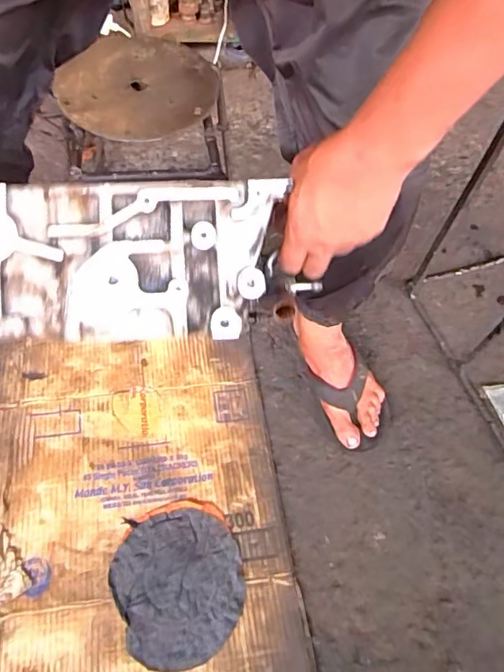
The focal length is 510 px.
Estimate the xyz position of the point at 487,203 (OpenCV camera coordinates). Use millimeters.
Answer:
(500, -288, 1112)

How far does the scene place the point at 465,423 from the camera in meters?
0.851

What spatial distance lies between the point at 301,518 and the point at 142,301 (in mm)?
495

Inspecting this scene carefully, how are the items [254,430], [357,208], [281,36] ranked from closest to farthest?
[357,208], [281,36], [254,430]

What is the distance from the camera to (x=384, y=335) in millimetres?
905

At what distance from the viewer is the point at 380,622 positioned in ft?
2.305

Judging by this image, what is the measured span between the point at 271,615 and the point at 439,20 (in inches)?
26.13

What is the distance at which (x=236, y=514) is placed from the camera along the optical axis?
0.734 m

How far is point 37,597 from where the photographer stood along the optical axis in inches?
25.59

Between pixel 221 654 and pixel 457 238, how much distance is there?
2.659 ft

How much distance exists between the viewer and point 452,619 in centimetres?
71.7

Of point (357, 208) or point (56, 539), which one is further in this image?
point (56, 539)

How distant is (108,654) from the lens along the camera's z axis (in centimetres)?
63.8

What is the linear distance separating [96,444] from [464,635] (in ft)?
1.761

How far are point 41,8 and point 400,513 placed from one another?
75.7 cm

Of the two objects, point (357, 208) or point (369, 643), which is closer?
point (357, 208)

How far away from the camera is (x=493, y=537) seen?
0.769 metres

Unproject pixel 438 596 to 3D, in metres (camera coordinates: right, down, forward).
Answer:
(0.239, 0.333, 0.727)

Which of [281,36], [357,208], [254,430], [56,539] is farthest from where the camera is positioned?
[254,430]

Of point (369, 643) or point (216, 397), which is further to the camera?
point (216, 397)

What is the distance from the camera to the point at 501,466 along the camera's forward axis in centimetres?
82.1

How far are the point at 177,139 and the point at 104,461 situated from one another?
0.701 m

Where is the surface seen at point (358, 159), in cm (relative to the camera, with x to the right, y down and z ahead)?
(7.2, -12.0, 34.3)
